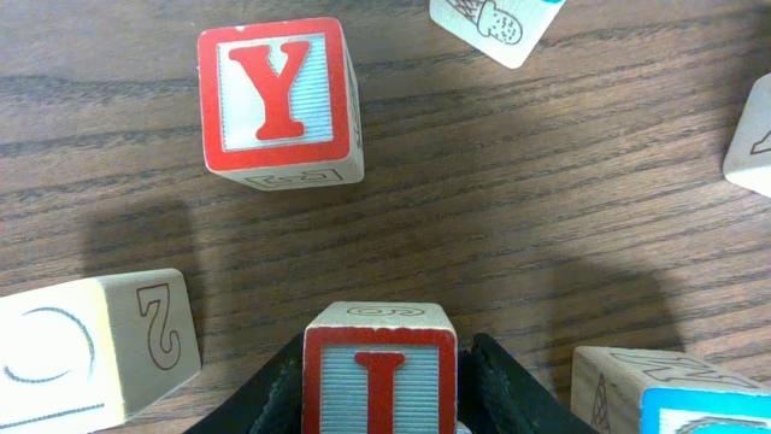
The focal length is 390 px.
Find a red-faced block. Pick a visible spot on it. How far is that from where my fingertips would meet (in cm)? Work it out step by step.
Where the fingertips would meet: at (384, 356), depth ~ 9.5 cm
Red-faced block: at (381, 345), depth ~ 7.3 cm
Forward = object depth - fingertip depth = 7.3 - 9.5 = -2.2 cm
Right of the fingertips ~ 0.0 cm
Down from the fingertips ~ -1.0 cm
Straight-line distance = sqrt(forward**2 + right**2 + down**2) = sqrt((-2.2)**2 + 0.0**2 + (-1.0)**2) = 2.4 cm
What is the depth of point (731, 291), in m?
0.102
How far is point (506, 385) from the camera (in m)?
0.069
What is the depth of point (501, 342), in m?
0.103
